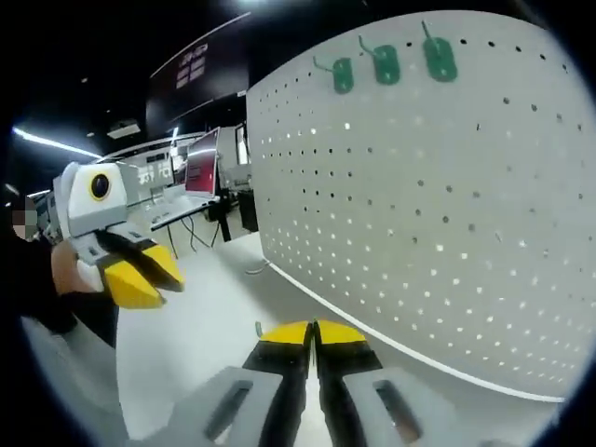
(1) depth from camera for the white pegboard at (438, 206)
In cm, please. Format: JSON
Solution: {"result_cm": 13.6}
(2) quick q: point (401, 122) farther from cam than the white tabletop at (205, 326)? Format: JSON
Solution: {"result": false}
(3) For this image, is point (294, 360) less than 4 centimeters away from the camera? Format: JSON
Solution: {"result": false}
